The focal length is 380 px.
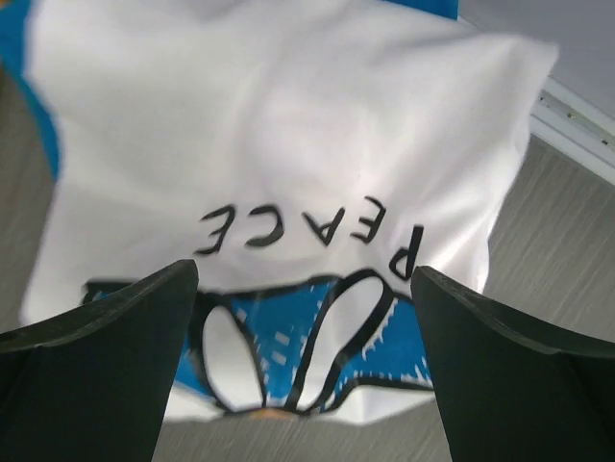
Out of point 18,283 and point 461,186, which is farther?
point 18,283

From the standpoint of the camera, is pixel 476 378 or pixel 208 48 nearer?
pixel 476 378

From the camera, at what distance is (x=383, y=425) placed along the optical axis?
10.96 inches

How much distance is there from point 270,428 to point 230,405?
89 millimetres

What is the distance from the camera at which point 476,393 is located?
0.094 meters

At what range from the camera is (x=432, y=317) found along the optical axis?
127 mm

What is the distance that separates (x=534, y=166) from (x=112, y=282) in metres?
0.253

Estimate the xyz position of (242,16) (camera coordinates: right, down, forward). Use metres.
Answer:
(-0.027, -0.087, 0.152)

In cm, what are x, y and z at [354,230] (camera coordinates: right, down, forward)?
(2.3, 0.0, 18.9)

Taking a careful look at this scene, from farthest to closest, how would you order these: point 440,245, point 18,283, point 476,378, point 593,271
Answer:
point 593,271 > point 18,283 > point 440,245 > point 476,378

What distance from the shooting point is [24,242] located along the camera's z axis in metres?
0.221

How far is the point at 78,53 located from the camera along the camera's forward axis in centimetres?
14.7

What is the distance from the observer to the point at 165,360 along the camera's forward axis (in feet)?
0.397

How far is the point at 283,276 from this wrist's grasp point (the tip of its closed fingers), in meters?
0.038

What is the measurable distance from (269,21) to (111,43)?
0.063 m

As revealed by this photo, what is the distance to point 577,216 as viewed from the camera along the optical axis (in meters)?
0.251

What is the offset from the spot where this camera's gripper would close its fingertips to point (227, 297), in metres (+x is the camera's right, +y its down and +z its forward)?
(-0.036, 0.014, 0.029)

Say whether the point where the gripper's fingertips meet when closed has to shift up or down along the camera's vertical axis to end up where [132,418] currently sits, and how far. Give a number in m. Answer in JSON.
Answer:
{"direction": "down", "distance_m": 0.032}

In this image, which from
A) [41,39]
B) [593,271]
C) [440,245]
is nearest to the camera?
[41,39]

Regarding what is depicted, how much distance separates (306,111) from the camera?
16.2 centimetres

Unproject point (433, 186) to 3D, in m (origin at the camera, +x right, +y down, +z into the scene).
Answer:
(0.058, -0.021, 0.176)

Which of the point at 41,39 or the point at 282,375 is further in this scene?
the point at 282,375

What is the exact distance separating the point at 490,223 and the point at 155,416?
164 mm

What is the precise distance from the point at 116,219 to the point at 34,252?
0.092 m

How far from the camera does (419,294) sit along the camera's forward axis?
142 millimetres

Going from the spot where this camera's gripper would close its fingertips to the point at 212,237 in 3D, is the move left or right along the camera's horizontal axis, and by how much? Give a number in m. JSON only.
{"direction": "left", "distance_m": 0.043}

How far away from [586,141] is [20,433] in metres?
0.300
